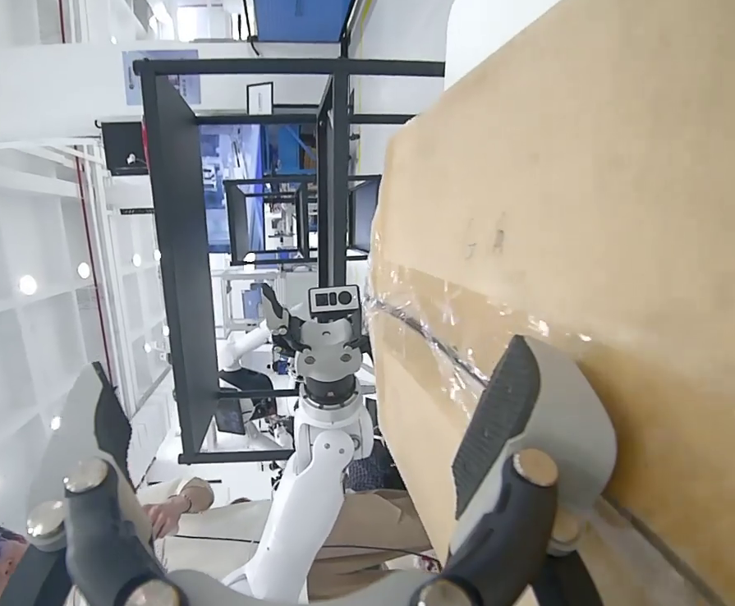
> How far away from the viewer does point (579, 236) sit?
~10.4 centimetres
> Now find how far point (34, 254) is from point (363, 352).
~527.2 centimetres
> What distance separates point (555, 253) from the camera?
~10.9 centimetres
> Please identify which of point (363, 352) and point (476, 320) is nearest the camera.
point (476, 320)
> What's the camera depth reading for point (559, 46)?
~11.8 centimetres
> How far away from the viewer does point (559, 337) sit?
~10.8 centimetres
> I want to know how far point (34, 254) is from the camera.
~406.9 centimetres
> Tell me how far it is between point (579, 236) and point (559, 46).
~5.8 centimetres
